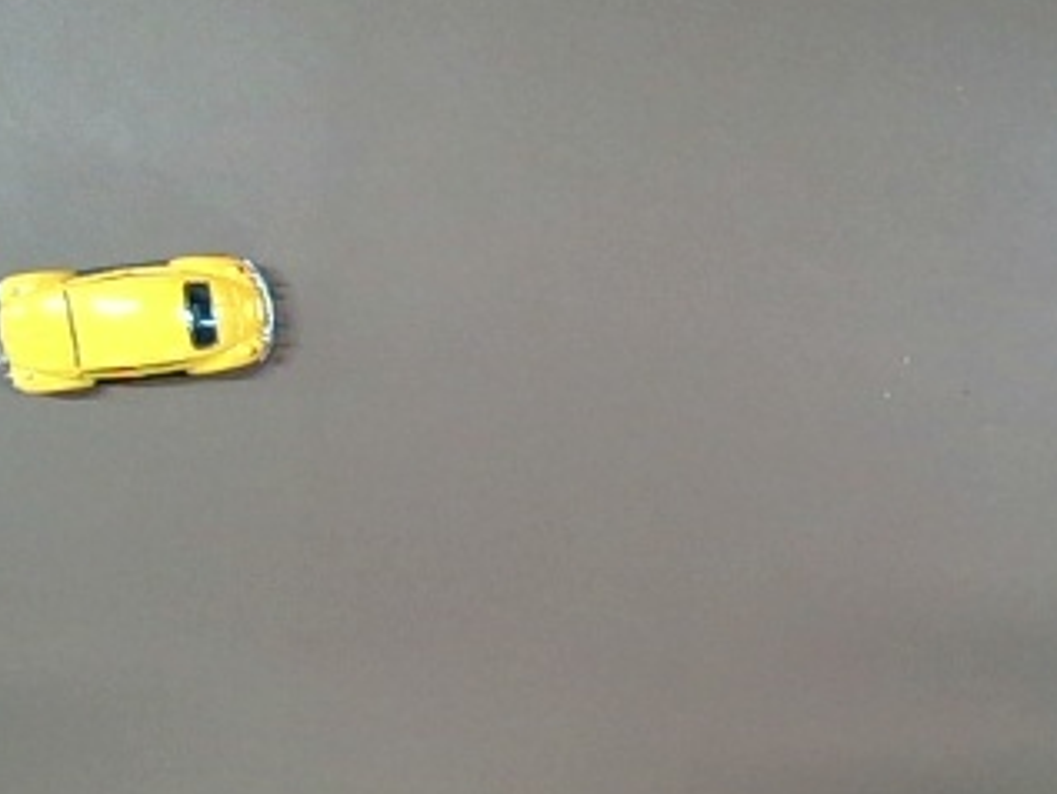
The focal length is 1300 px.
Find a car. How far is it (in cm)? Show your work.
Location: (131, 328)
Edges: (129, 268), (139, 378)
Span in the image = sqrt((139 - 129)**2 + (378 - 268)**2) = 110 px
Actual span ~ 4.1 cm
Distance from the camera = focal length * actual span / span in the image = 1300 * 4.1 / 110 = 48.5 cm
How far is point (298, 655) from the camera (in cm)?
54.7
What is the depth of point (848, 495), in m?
0.544
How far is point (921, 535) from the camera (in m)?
0.548
